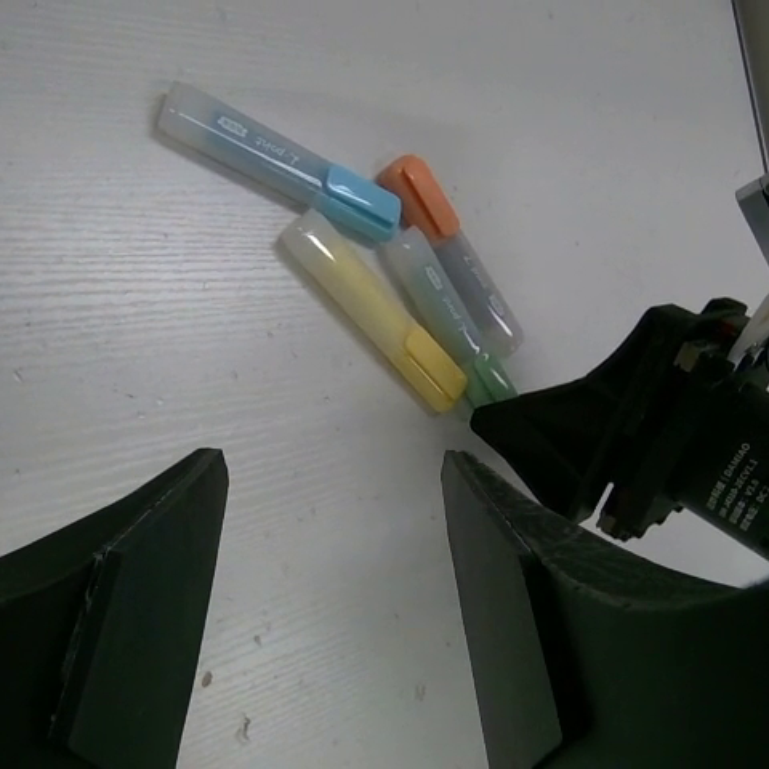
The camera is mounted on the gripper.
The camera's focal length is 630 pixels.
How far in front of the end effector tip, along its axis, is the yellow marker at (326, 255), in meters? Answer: 0.146 m
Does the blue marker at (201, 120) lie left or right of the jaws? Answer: left
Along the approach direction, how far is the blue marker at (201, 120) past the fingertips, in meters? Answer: 0.168 m
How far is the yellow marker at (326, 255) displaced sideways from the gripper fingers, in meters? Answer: left: 0.008 m
